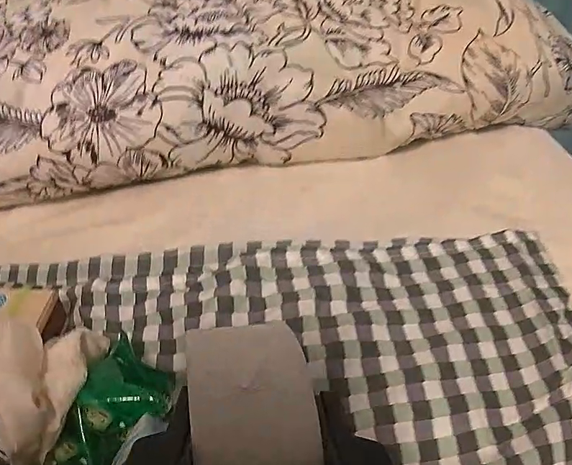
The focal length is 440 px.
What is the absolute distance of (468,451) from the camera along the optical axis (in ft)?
0.570

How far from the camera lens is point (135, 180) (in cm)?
37.0

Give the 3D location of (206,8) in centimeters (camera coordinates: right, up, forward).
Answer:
(-7.0, 21.1, 37.3)

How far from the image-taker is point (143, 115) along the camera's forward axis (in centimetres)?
33.5

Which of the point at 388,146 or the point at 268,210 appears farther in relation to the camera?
the point at 388,146

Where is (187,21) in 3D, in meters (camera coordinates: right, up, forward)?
(-0.084, 0.191, 0.360)

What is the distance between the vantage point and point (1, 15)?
34.2 centimetres

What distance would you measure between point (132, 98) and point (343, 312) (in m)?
0.237

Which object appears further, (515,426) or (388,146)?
(388,146)

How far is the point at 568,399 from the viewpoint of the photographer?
18.0 cm

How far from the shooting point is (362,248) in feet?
0.935

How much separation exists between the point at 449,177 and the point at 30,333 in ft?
1.101

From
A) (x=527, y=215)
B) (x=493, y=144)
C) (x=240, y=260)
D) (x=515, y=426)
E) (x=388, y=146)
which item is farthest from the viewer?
(x=493, y=144)

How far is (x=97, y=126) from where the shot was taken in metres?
0.332

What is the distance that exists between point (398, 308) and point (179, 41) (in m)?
0.277

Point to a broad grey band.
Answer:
[253,438]

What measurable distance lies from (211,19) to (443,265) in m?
0.281

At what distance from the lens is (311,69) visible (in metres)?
0.353
